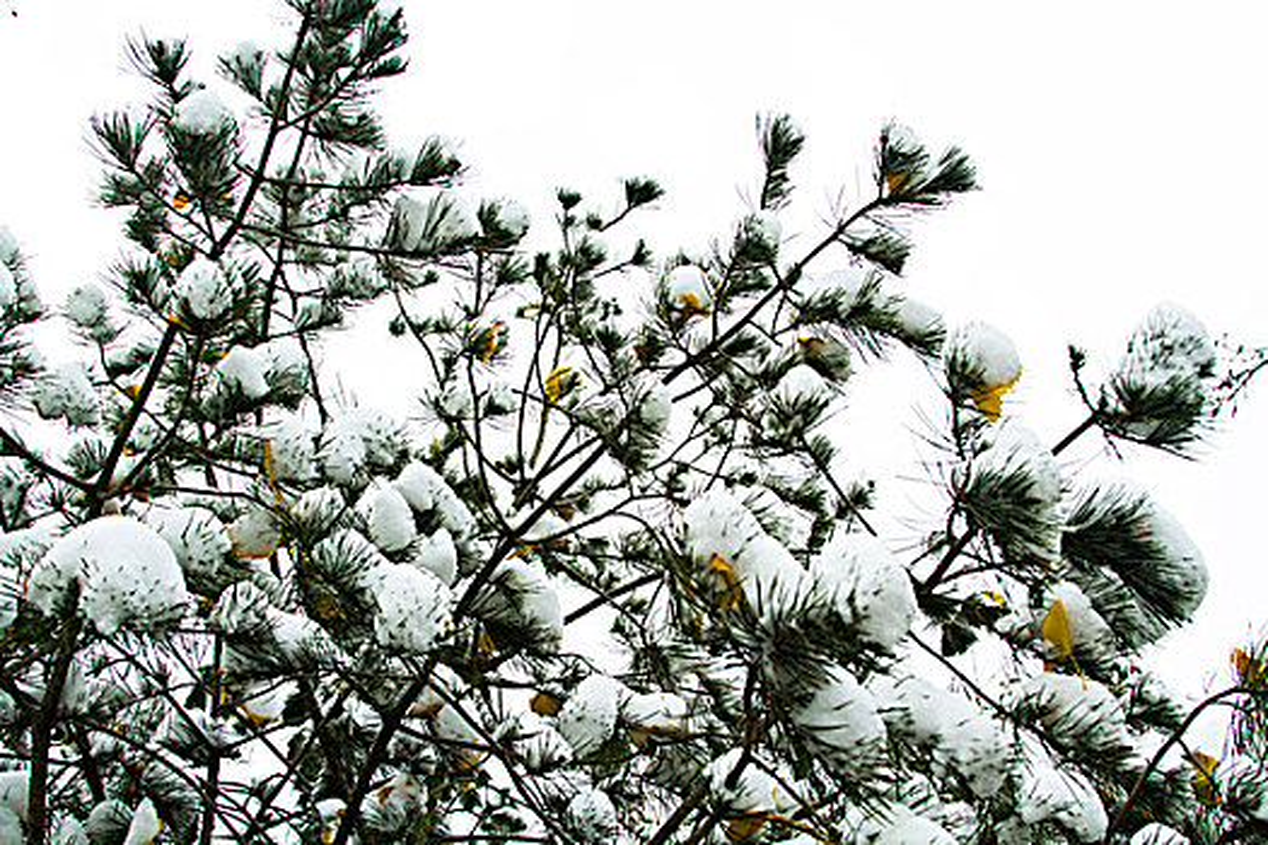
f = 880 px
Not the length, the width: how wide is the snow clump at pixel (112, 575) in mm? Roughly is fine. Don't use digits. One hundred fifty millimetres.
Please tell me the depth of the snow clump at pixel (112, 575) as seen from the camera. (Unit: mm) Roughly is fine. Don't use digits. Eight hundred sixty-three millimetres.
